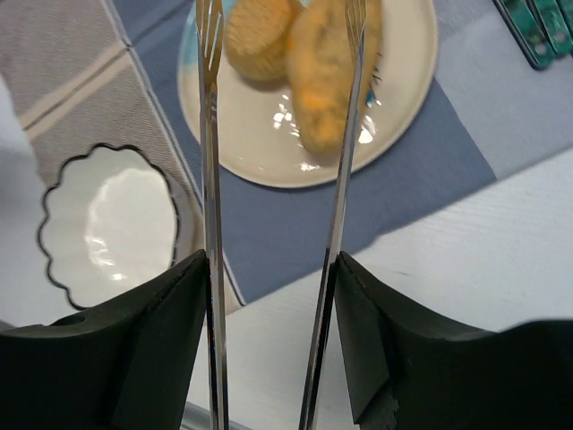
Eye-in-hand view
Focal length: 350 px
Measure the bun at pixel (260, 35) to the roll at pixel (326, 81), straight line. Report lengths in cm. approx 6.1 centimetres
Measure pixel (549, 145) to pixel (341, 203), straight line. Report lengths in cm. approx 14.3 centimetres
Measure pixel (292, 176) to pixel (434, 13), straight line. Report lengths in cm. approx 15.5 centimetres
